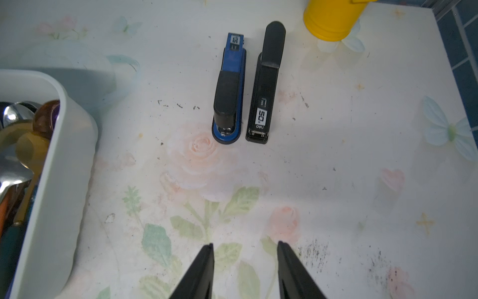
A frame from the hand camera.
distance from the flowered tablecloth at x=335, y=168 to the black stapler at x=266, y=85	0.150 metres.
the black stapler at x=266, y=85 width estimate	0.030 metres.
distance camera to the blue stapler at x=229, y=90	0.205 metres.
